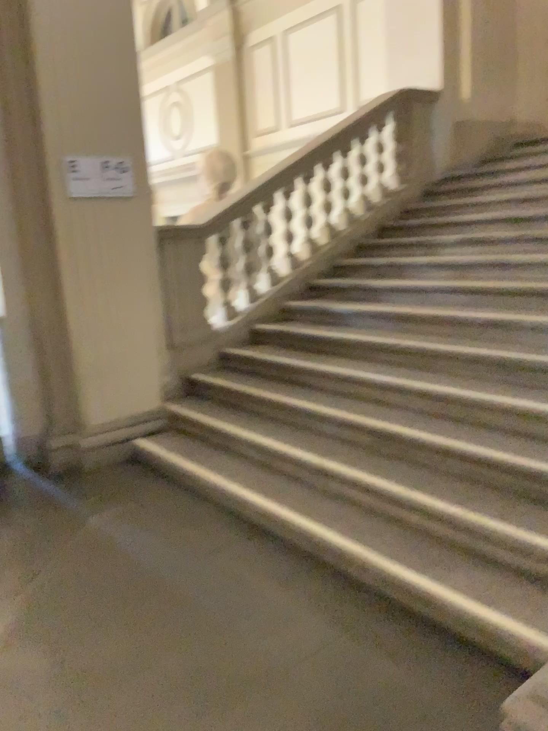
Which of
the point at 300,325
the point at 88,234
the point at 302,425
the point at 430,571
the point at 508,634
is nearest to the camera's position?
the point at 508,634

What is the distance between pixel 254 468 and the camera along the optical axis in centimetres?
346

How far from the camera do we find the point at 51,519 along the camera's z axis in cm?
327

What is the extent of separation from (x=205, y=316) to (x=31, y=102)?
189 centimetres

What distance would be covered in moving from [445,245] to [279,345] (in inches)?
61.3

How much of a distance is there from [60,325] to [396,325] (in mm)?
2182

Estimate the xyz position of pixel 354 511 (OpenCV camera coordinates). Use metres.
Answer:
(0.37, 0.69, 2.85)

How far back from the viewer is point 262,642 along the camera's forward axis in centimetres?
216

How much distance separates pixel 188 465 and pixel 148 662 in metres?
1.52

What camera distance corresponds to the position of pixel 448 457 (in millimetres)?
2859

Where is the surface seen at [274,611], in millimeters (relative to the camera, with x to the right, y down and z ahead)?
(-4, 945, 2338)

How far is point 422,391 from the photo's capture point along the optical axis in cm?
335

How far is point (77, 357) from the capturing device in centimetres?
394

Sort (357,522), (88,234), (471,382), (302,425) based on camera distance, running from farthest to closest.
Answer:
1. (88,234)
2. (302,425)
3. (471,382)
4. (357,522)

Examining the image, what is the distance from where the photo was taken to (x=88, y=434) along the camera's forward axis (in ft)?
13.3

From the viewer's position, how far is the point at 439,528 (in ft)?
8.22

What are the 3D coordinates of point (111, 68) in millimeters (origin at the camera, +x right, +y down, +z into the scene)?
(-1020, -1835, 3814)

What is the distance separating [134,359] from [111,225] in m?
0.89

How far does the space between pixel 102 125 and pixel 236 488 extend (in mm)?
2388

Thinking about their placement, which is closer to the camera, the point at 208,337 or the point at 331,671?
the point at 331,671

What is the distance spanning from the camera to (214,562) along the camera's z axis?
8.89ft

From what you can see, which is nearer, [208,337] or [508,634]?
[508,634]
